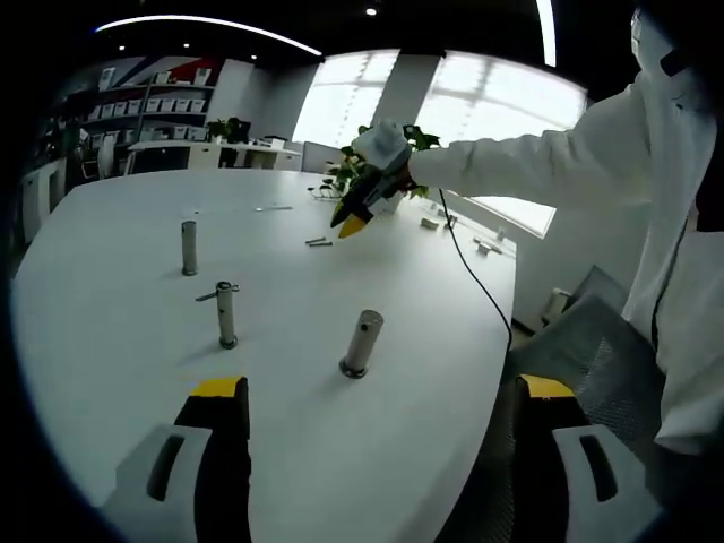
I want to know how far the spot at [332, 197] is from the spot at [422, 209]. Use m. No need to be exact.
approximately 0.6 m
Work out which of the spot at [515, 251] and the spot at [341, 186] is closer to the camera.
the spot at [341, 186]
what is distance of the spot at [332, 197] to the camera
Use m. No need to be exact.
approximately 0.8 m
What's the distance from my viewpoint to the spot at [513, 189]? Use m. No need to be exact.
approximately 0.3 m
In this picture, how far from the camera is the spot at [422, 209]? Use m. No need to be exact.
approximately 1.3 m
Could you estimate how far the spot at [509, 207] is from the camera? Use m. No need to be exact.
approximately 2.0 m
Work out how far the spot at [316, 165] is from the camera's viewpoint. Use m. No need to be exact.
approximately 1.6 m
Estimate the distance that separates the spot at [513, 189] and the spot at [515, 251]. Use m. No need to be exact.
approximately 1.2 m
